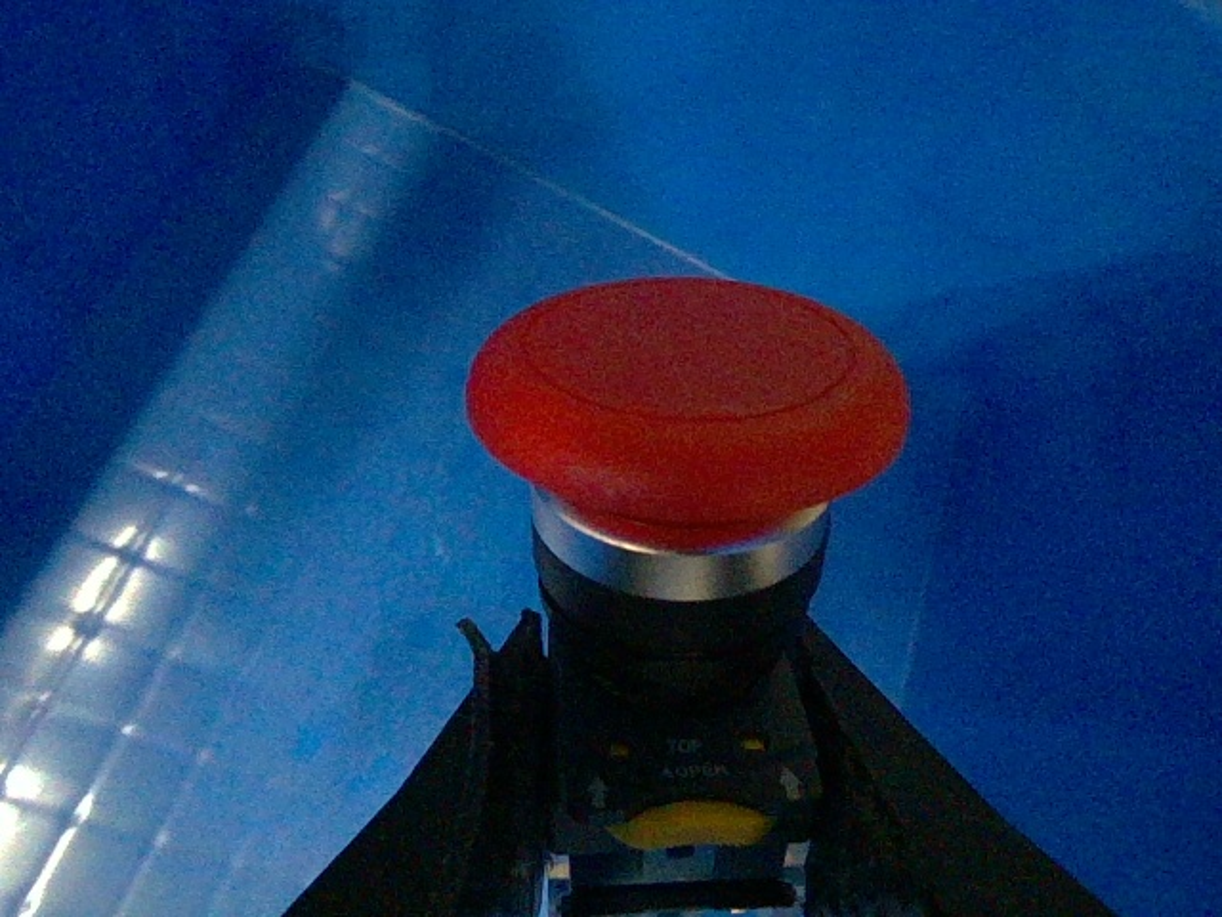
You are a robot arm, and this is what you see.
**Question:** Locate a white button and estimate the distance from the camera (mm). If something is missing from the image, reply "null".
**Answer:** null

